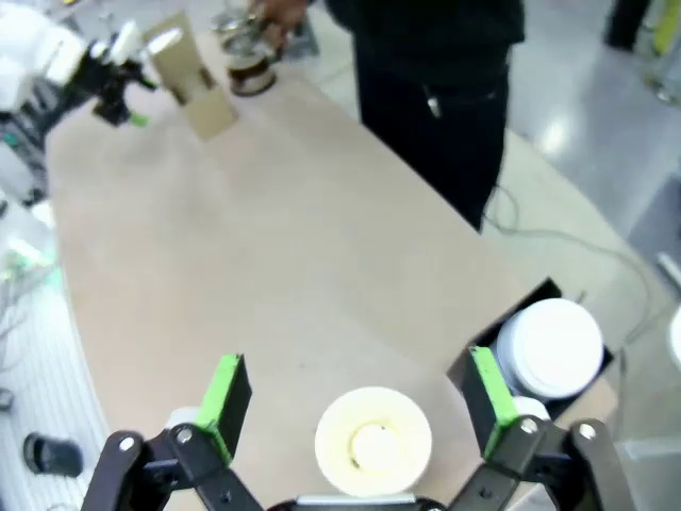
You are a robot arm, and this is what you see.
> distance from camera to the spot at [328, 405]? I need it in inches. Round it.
18
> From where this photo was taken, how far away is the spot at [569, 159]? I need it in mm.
1711
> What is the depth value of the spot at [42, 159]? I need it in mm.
1982
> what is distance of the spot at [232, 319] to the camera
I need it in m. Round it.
0.51
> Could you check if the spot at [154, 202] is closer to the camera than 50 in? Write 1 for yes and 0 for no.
1
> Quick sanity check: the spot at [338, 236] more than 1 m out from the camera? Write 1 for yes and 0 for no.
0
